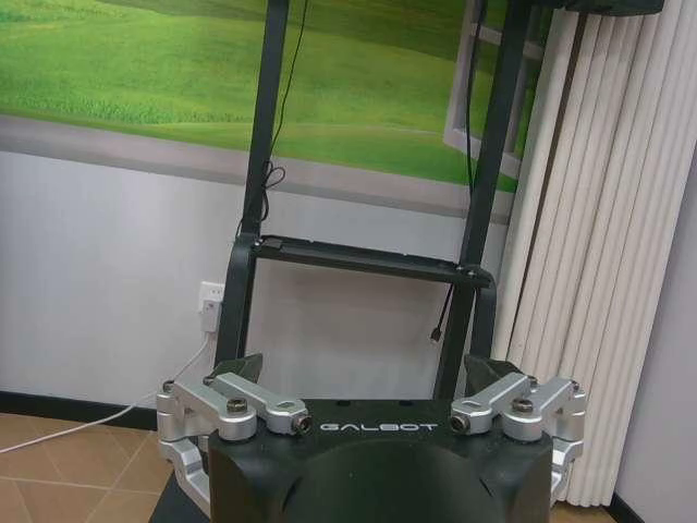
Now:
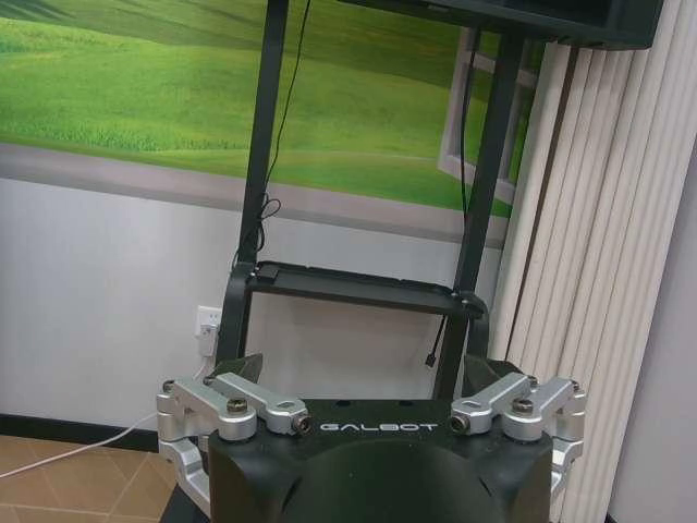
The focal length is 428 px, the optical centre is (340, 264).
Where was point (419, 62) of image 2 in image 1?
[425, 34]
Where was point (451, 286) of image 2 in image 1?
[456, 260]
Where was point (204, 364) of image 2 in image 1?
[206, 341]
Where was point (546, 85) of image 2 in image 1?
[553, 53]
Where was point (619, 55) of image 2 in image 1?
[628, 20]
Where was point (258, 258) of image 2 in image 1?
[262, 231]
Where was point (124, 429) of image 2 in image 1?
[125, 407]
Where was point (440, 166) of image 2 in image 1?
[445, 140]
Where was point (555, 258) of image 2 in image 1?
[563, 230]
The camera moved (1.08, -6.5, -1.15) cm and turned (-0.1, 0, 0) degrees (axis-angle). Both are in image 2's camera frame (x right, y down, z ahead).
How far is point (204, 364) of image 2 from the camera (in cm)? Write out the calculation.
Same point in image 1: (206, 341)
Lens distortion: small
Without the rotation = (206, 341) rotated by (0.1, 0, 0) degrees = (206, 340)
Parallax in y = 340 - 364 = -24 px
Pixels from centre = 340 - 264 = 76 px
Depth = (focal length × move down - pixels from centre × move ahead) / parallax = (428 × (-6.5) - 76 × (-1.15)) / (-24) = (-2782 - (-87.4)) / (-24) = -2694.6 / (-24) = 112.3 cm
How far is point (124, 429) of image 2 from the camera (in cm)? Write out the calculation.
Same point in image 1: (125, 407)
Lens distortion: small
Without the rotation = (125, 407) rotated by (0.1, 0, 0) degrees = (125, 406)
Parallax in y = 406 - 429 = -23 px
Pixels from centre = 406 - 264 = 142 px
Depth = (focal length × move down - pixels from centre × move ahead) / parallax = (428 × (-6.5) - 142 × (-1.15)) / (-23) = (-2782 - (-163.3)) / (-23) = -2618.7 / (-23) = 113.9 cm
